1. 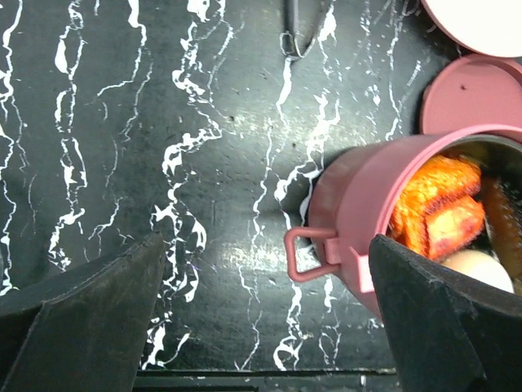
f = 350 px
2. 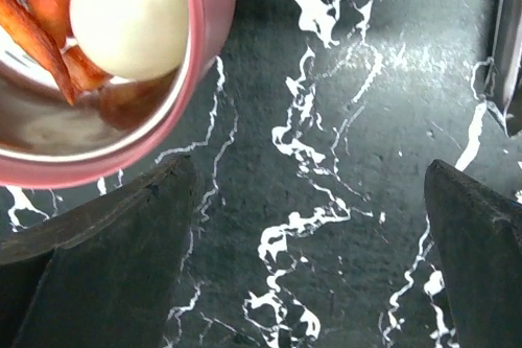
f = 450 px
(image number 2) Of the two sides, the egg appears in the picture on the left.
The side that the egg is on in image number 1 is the right.
